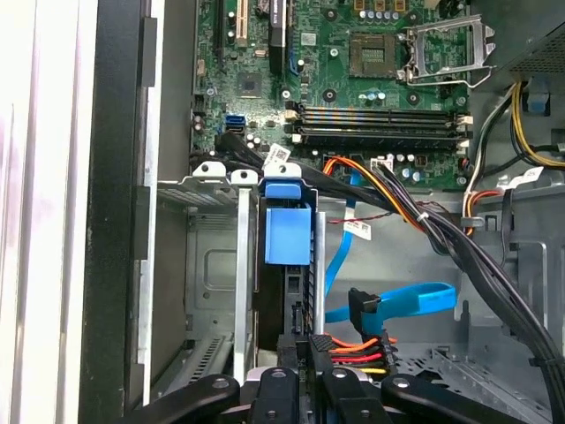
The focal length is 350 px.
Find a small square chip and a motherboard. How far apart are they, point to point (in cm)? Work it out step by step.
Small square chip: at (250, 81), depth ≈ 30.8 cm
Motherboard: at (301, 75), depth ≈ 31.0 cm
Difference in the image plane ≈ 4.6 cm
Depth difference = 31.0 − 30.8 = 0.2 cm
Straight-line distance = √(difference in the image plane² + depth difference²) = √(4.6² + 0.2²) = 4.6 cm
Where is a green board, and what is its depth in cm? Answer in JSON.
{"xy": [320, 31], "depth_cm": 31.3}
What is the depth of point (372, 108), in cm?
30.9
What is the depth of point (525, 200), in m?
0.236
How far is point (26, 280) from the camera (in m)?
0.316
